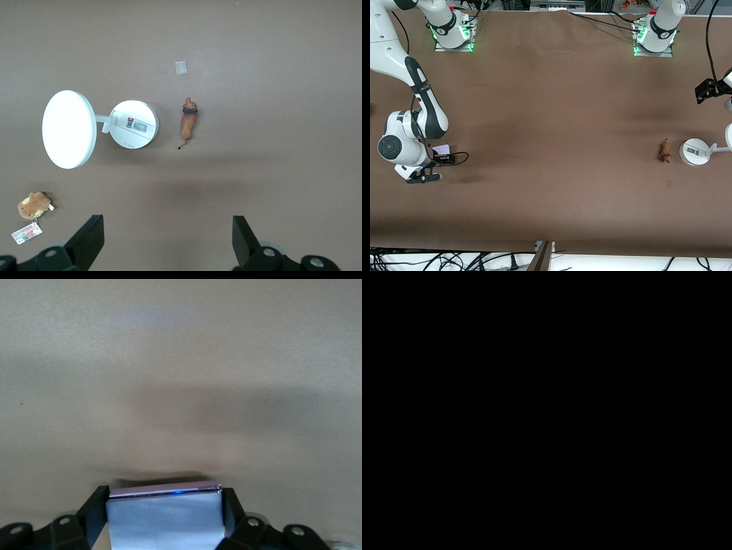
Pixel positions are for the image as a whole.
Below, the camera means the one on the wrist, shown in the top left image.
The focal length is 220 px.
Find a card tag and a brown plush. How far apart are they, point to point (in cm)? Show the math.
Card tag: at (25, 233), depth: about 61.6 cm
Brown plush: at (35, 205), depth: about 57.5 cm
Difference in the image plane: about 10.9 cm
Depth difference = 61.6 - 57.5 = 4.1 cm
Total distance = sqrt(difference in the image plane^2 + depth difference^2) = sqrt(10.9^2 + 4.1^2) = 11.6 cm
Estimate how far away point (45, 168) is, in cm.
59.3
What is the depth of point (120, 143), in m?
0.529
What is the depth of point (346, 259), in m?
0.557
